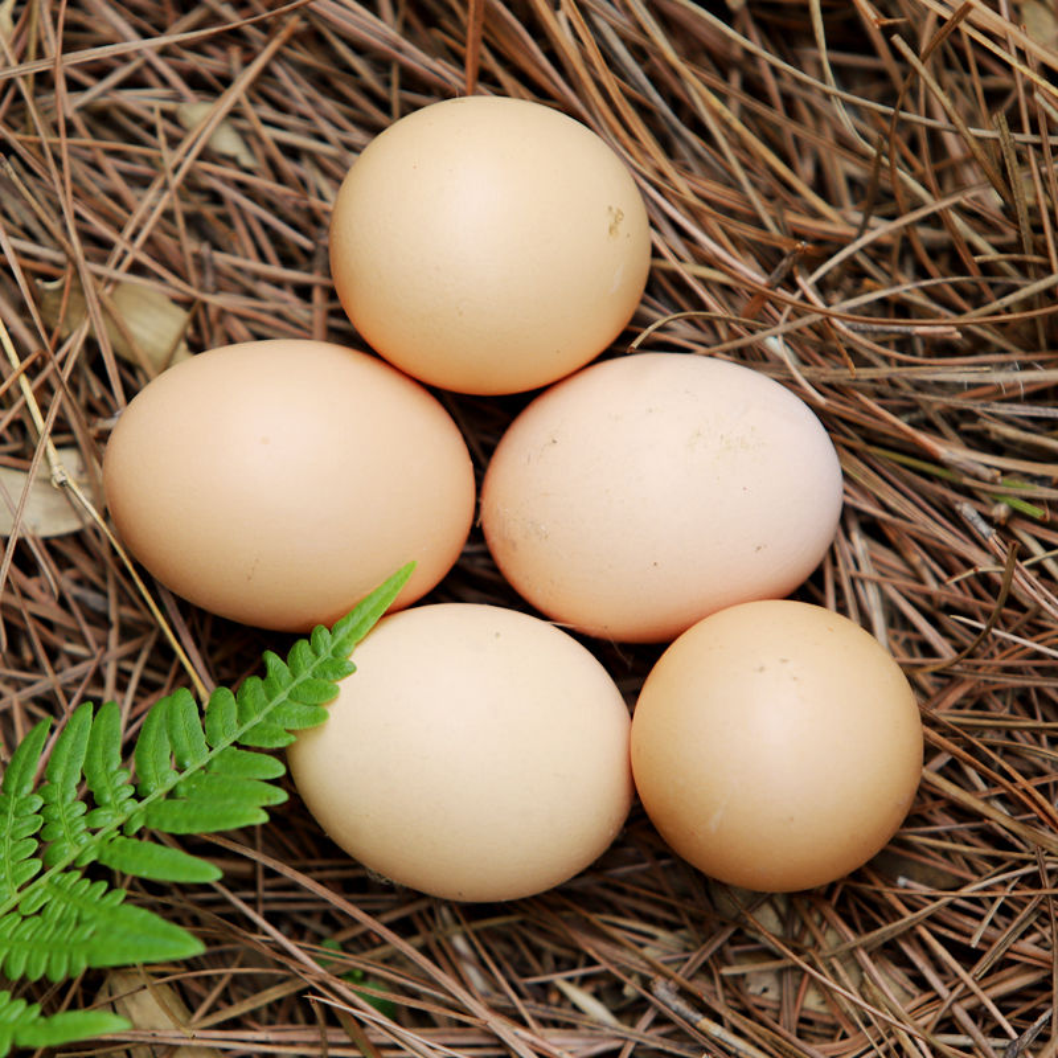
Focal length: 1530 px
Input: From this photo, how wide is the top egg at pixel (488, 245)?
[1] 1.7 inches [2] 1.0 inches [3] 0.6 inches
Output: 1
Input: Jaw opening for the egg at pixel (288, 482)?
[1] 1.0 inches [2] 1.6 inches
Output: 2
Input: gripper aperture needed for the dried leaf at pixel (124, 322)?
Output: 0.5 inches
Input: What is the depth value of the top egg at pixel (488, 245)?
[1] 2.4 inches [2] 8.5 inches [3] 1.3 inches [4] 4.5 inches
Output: 2
